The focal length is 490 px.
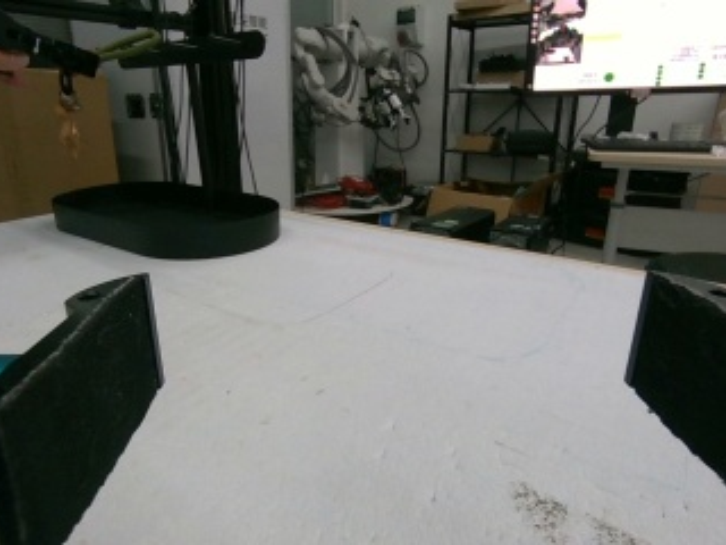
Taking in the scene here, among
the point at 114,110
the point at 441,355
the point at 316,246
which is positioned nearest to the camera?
the point at 441,355

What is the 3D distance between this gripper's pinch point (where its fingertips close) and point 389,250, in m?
0.347

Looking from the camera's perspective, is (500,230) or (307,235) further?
(500,230)

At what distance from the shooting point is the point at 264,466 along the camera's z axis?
19.1cm

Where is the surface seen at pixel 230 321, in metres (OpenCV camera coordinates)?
(-0.086, 0.031, 0.315)

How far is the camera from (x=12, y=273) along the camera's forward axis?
0.394 m

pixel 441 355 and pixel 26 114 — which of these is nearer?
pixel 441 355

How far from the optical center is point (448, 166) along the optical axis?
11.291ft

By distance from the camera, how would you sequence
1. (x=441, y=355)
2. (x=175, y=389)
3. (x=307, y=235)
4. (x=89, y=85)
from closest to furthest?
(x=175, y=389)
(x=441, y=355)
(x=307, y=235)
(x=89, y=85)

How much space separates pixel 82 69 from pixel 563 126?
2980mm

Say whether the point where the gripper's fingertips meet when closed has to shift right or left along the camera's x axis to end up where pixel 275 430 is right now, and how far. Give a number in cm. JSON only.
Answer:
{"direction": "left", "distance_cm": 4.2}

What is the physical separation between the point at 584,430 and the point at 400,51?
135.83 inches

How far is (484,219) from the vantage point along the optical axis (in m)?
1.877

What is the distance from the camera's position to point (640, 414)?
0.743ft

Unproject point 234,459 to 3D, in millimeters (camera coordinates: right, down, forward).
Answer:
(-51, 75, 194)

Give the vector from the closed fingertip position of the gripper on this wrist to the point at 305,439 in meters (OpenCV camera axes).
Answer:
(-0.028, 0.064, 0.094)

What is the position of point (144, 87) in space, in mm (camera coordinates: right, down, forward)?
(-940, -794, 2064)

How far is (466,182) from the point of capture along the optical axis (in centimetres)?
300.4

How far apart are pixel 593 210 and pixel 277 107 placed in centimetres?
172.6

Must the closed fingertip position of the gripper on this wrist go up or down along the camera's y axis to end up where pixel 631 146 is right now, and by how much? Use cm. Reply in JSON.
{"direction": "up", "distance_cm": 34.0}

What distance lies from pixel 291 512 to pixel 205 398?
0.084 m

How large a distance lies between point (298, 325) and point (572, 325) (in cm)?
17.1

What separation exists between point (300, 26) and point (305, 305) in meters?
3.045

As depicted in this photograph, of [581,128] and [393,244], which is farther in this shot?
[581,128]

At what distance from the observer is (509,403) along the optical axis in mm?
234

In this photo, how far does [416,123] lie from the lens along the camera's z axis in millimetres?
3416

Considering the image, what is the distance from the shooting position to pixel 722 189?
67.62 inches
